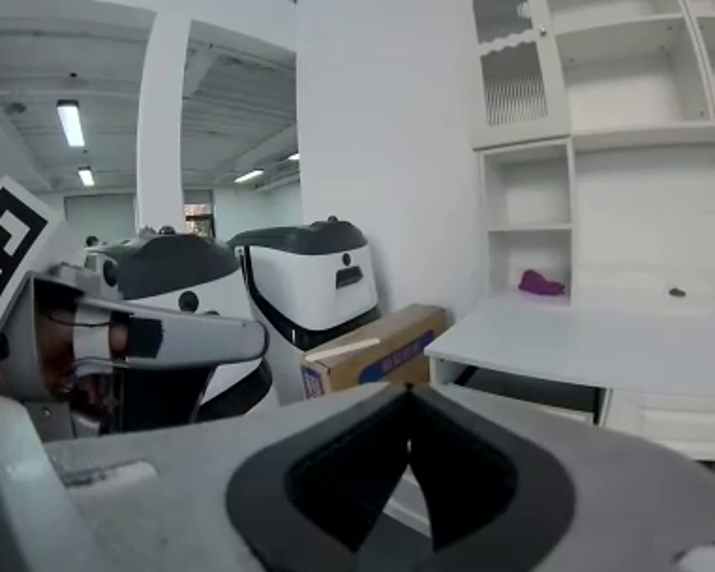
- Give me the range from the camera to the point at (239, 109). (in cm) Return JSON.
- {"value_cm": 285.2}
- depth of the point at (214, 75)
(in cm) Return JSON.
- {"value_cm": 208.8}
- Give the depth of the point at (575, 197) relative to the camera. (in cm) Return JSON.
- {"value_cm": 58.7}
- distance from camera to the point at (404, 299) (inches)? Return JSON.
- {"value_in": 55.1}
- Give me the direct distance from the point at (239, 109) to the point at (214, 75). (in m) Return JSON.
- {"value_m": 0.778}
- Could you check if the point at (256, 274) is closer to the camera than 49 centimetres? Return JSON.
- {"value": false}
